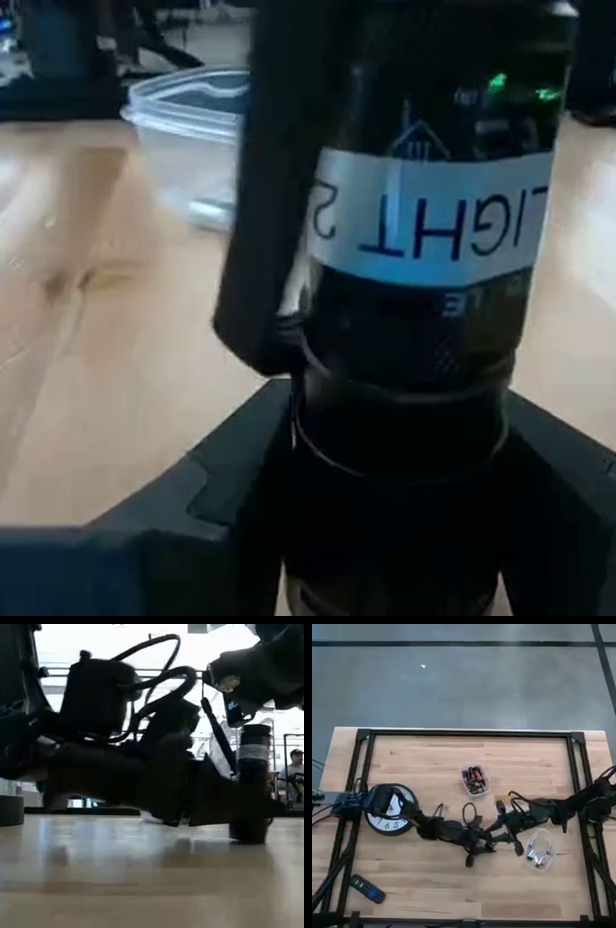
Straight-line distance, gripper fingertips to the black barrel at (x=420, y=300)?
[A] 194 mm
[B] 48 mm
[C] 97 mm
B
